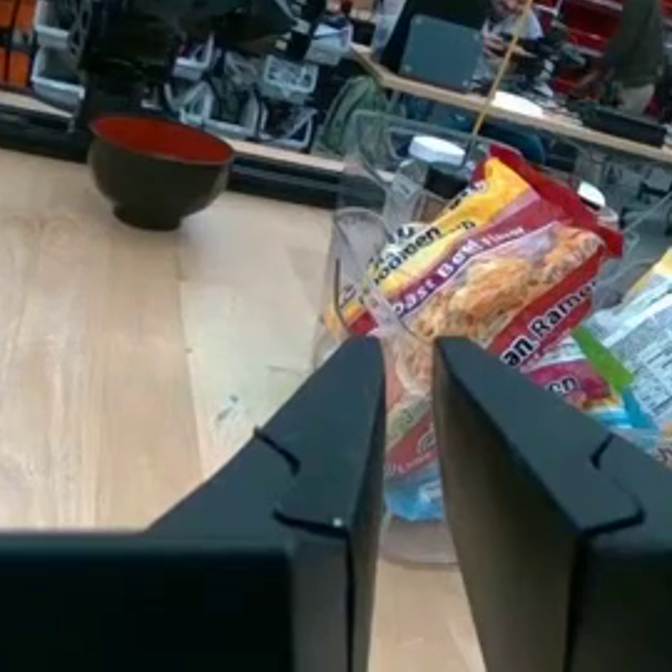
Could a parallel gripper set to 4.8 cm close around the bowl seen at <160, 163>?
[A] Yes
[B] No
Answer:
[B] No
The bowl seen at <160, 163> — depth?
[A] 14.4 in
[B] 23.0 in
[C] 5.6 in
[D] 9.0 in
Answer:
[B] 23.0 in
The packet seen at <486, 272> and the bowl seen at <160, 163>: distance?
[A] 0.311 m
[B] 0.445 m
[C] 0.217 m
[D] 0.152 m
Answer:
[A] 0.311 m
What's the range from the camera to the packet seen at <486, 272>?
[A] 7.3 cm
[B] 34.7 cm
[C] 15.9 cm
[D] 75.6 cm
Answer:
[B] 34.7 cm
